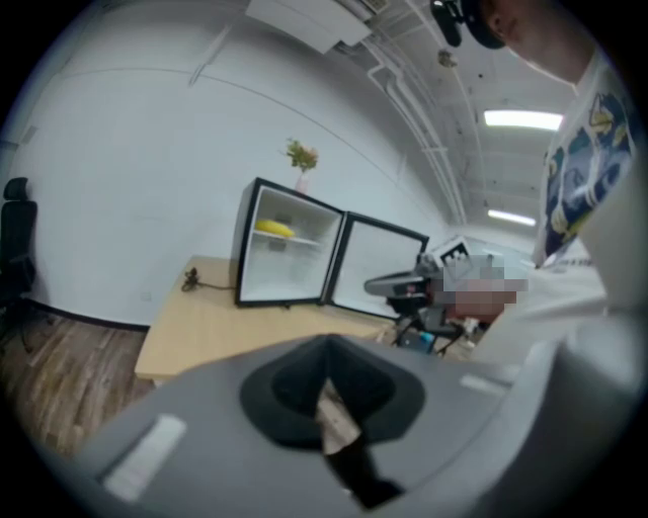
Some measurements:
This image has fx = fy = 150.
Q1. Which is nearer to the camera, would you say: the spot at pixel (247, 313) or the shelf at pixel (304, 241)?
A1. I'd say the spot at pixel (247, 313).

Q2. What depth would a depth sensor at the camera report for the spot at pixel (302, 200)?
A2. Roughly 56 cm from the viewpoint.

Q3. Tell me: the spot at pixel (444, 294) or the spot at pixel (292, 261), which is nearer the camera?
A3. Should be the spot at pixel (444, 294).

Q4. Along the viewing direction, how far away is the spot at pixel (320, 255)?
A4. Approximately 77 cm.

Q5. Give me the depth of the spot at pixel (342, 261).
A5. Looks like 68 cm.

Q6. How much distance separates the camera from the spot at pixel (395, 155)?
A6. It's about 193 cm away.

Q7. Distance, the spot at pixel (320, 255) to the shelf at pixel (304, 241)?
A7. It's about 13 cm.

